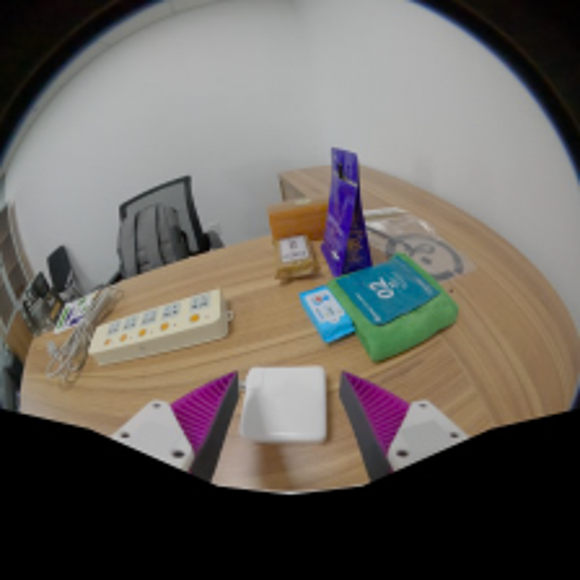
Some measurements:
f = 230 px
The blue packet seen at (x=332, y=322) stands 2.0 cm high.
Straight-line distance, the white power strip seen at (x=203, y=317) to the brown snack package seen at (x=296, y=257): 17.3 cm.
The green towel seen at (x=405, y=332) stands 2.8 cm high.
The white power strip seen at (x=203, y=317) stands 3.3 cm high.
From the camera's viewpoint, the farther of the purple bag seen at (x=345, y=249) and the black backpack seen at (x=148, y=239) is the black backpack.
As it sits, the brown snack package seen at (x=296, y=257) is 3.3 cm tall.
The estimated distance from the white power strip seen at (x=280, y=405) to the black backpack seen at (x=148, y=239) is 88.4 cm.
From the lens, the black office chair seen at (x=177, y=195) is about 88.0 cm away.
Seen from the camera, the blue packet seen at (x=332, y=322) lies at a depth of 26.5 cm.
